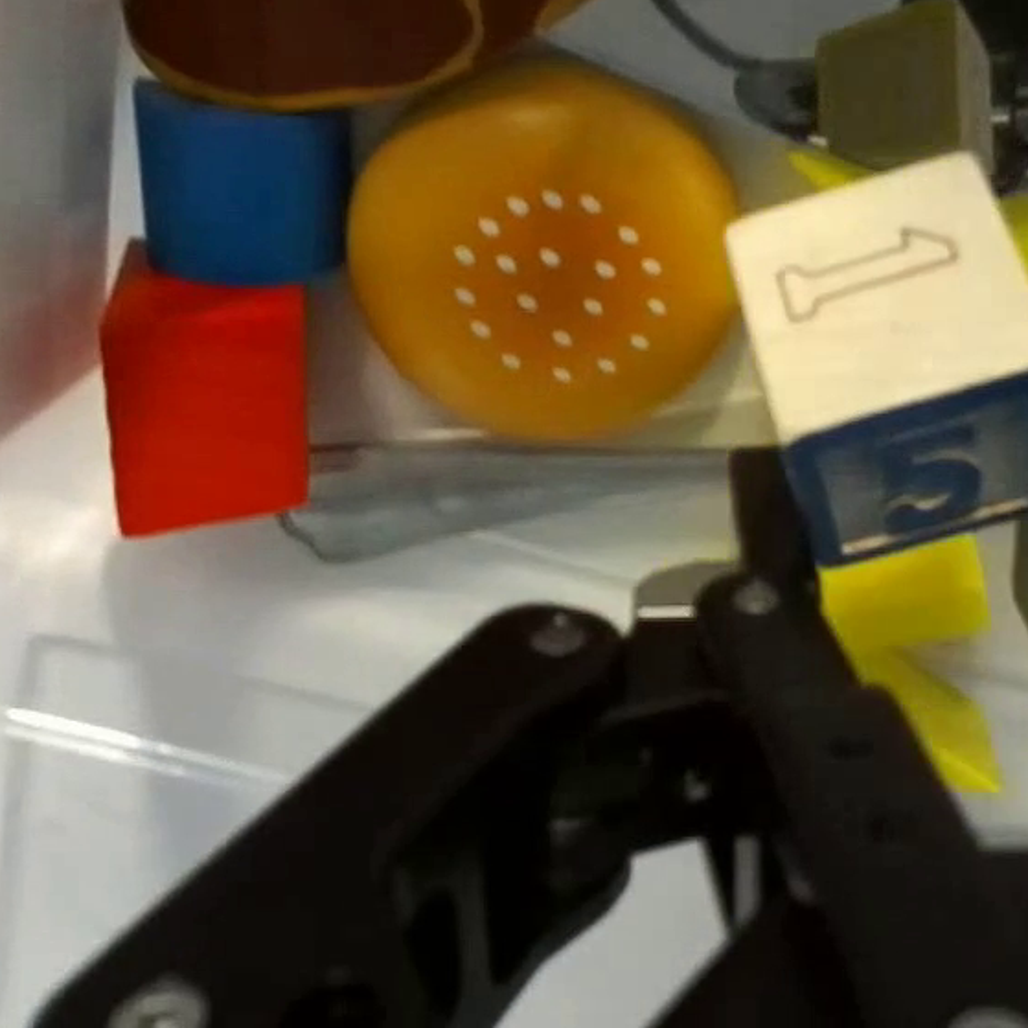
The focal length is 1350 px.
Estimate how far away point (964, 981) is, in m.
0.073
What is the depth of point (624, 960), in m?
0.331
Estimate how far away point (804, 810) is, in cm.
9.0
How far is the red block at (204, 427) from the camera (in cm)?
25.4
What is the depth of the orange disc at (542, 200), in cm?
24.4
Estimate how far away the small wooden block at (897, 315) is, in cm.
15.3
